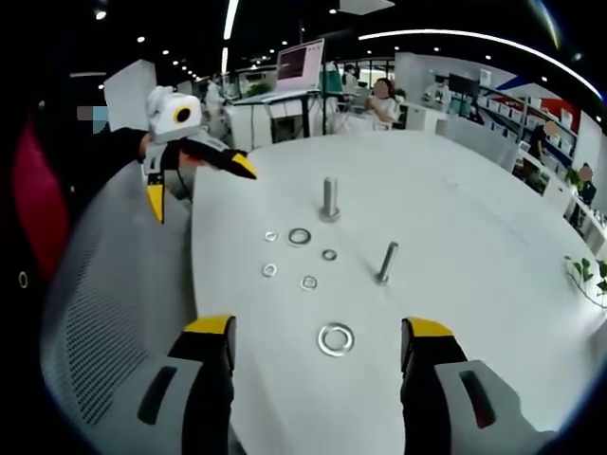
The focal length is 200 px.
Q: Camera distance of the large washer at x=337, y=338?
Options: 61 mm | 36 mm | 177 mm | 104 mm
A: 177 mm
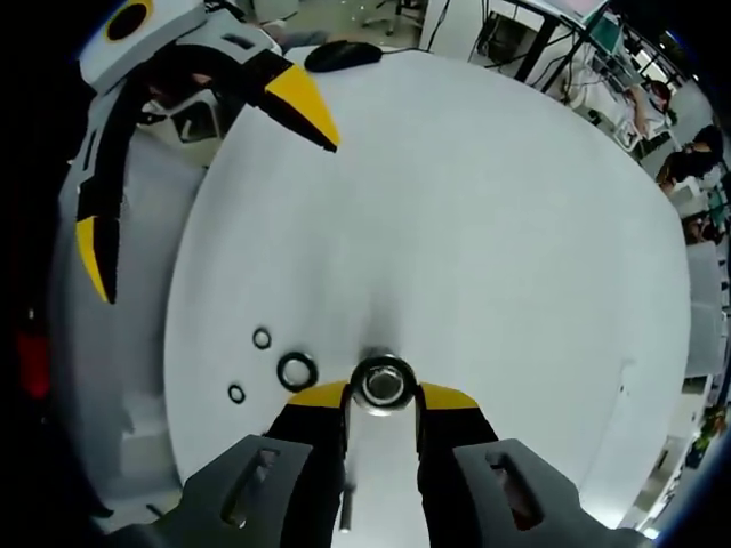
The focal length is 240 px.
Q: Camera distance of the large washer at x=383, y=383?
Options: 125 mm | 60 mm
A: 125 mm
